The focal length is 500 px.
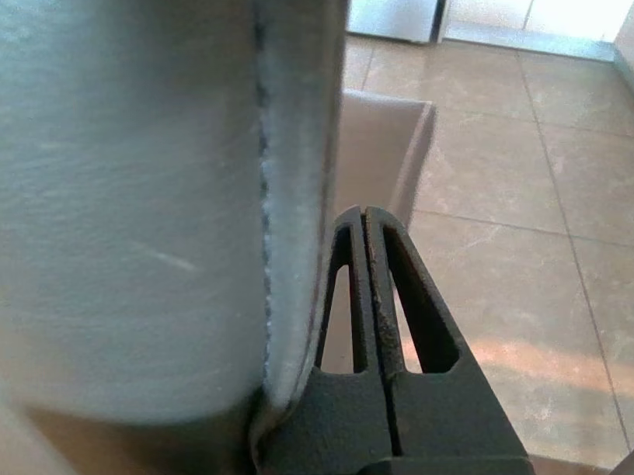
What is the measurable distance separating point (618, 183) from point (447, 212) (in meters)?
0.570

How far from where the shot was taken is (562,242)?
1246mm

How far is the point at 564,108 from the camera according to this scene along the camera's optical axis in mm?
1770

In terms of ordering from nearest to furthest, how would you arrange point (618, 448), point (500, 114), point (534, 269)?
1. point (618, 448)
2. point (534, 269)
3. point (500, 114)

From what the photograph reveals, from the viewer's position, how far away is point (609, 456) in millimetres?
830

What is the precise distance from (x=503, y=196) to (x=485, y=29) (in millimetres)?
1063

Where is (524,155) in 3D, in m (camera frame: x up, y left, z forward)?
(0.251, -0.641, 1.526)

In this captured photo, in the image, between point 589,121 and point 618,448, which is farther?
point 589,121

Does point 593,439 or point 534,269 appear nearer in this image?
point 593,439

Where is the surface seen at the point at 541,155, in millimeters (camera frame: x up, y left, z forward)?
(253, -697, 1532)

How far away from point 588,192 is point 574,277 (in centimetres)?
37.3

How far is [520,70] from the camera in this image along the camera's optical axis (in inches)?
77.77

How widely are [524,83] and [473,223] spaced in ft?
3.010

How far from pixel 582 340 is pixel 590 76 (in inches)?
54.93

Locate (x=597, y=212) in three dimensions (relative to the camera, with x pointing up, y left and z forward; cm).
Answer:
(6.9, -76.5, 134.5)

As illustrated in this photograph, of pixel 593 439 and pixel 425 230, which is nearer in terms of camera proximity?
pixel 593 439

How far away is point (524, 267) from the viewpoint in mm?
1173

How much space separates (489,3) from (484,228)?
4.018ft

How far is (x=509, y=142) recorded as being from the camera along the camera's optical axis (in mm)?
1582

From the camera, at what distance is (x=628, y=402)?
921 mm

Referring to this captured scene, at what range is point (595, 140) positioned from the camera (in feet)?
5.316

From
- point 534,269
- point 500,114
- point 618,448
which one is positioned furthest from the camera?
point 500,114

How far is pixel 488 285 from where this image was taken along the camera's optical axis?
112.2 centimetres
